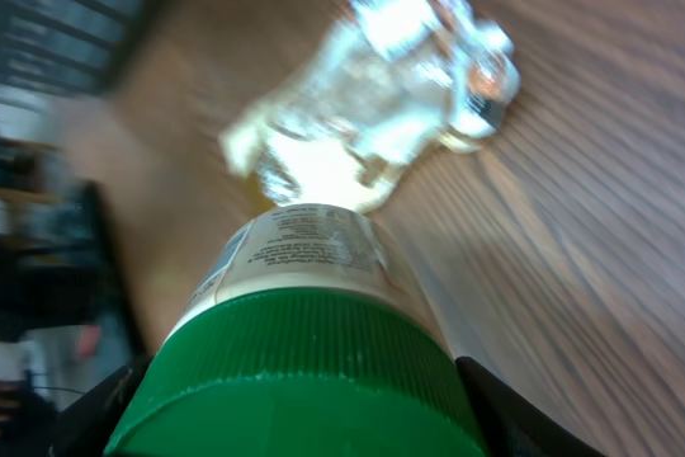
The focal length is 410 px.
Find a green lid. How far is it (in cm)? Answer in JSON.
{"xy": [300, 373], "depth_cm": 6.1}
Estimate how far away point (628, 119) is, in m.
0.21
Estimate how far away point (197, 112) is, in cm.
42.0
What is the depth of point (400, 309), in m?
0.09
